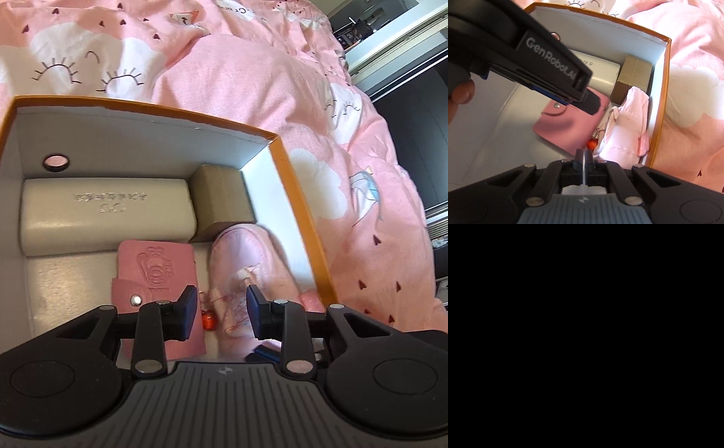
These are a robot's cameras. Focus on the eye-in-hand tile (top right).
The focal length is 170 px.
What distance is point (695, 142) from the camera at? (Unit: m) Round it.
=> ~0.19 m
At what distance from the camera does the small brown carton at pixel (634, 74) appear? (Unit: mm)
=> ~224 mm
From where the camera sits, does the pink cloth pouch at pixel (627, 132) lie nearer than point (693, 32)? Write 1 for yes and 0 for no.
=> 1
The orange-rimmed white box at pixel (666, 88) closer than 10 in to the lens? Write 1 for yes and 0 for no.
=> 1
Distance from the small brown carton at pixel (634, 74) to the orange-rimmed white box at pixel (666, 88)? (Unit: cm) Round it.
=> ~8 cm
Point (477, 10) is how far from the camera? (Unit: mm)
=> ~39 mm
